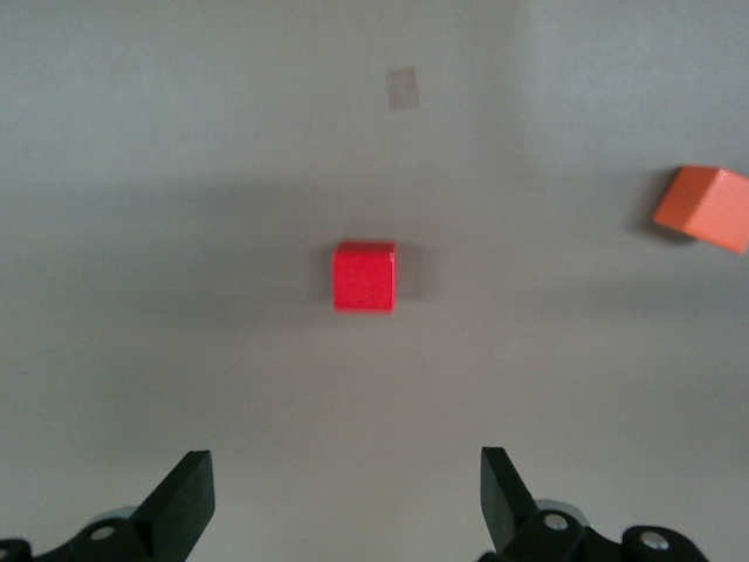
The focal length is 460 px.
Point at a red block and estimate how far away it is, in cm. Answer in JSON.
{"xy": [363, 276], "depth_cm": 36.0}
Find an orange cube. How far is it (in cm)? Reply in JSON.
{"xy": [703, 207], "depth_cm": 33.0}
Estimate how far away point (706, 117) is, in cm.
35.1
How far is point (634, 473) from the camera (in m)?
0.461
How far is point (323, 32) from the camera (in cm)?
34.6
